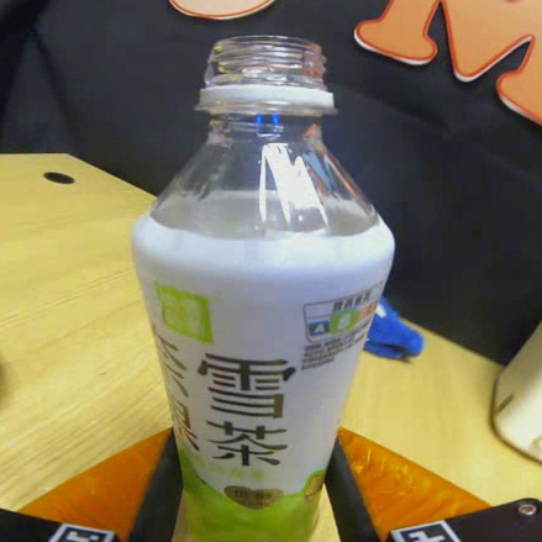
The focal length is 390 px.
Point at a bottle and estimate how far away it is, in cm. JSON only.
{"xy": [263, 240], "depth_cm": 6.5}
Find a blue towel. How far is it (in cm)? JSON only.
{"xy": [395, 341], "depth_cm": 42.4}
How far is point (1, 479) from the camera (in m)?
0.14
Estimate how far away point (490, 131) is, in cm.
40.3
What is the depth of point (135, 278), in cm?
38.9
